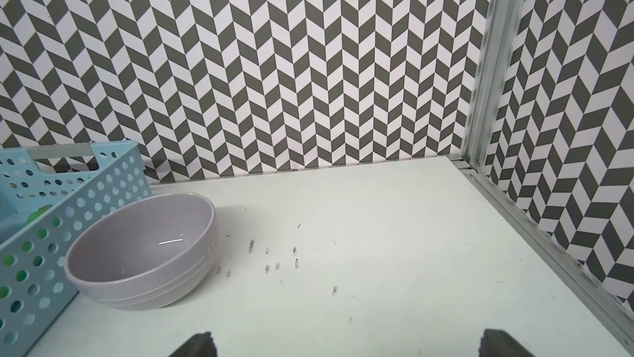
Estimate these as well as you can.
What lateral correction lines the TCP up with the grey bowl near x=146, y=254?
19 centimeters to the left to line up with the grey bowl near x=146, y=254.
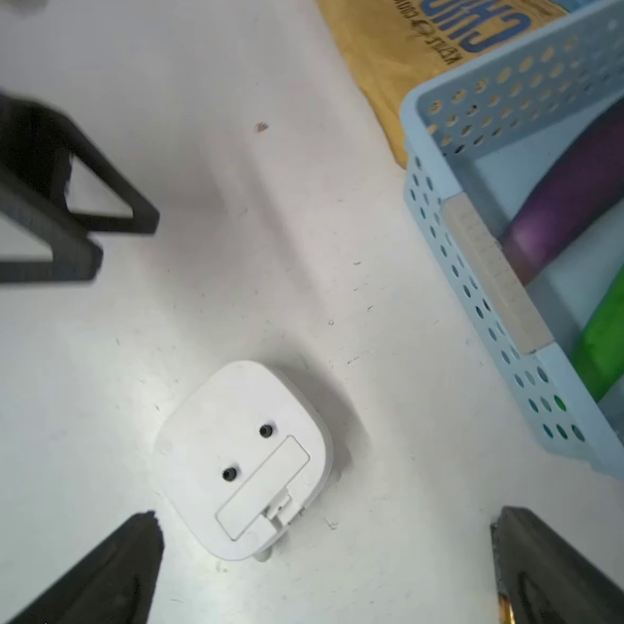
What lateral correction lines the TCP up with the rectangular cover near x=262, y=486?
2 centimeters to the left to line up with the rectangular cover near x=262, y=486.
